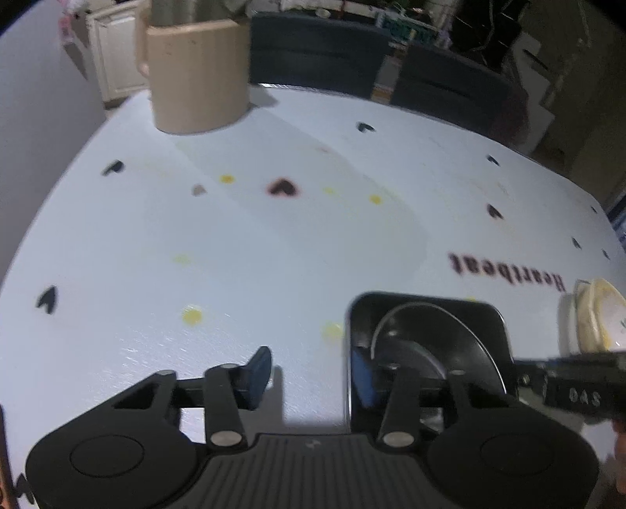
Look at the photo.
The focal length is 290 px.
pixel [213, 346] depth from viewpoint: 20.3 centimetres
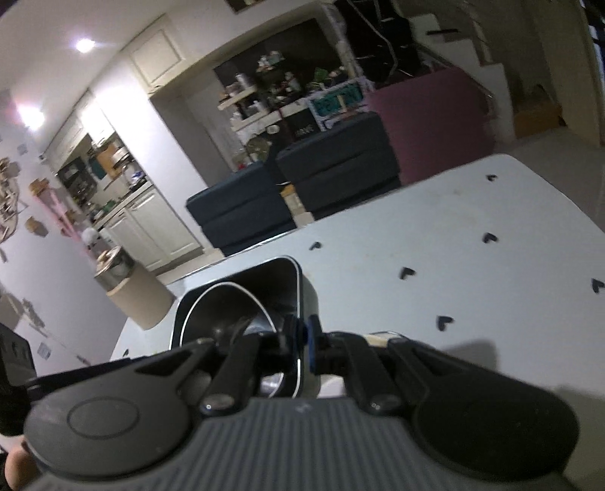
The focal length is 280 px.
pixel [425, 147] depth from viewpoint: 160.0 centimetres
